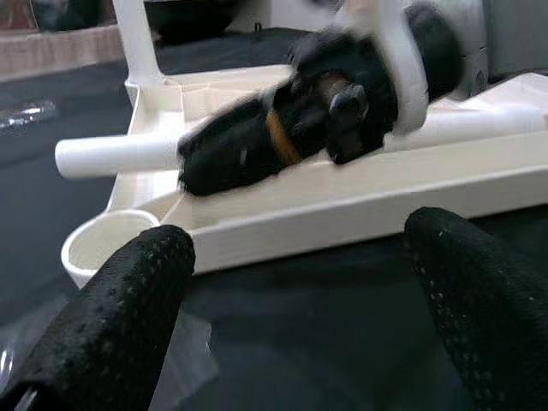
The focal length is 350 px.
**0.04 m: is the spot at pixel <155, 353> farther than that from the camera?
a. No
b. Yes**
b

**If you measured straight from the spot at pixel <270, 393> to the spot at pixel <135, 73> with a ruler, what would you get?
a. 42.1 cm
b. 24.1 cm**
a

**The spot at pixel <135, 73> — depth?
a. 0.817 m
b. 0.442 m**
b

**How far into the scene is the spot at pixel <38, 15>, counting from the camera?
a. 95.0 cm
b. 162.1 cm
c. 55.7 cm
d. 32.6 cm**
a

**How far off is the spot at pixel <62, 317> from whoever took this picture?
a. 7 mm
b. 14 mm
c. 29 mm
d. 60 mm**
d

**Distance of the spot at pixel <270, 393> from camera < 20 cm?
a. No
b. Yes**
b

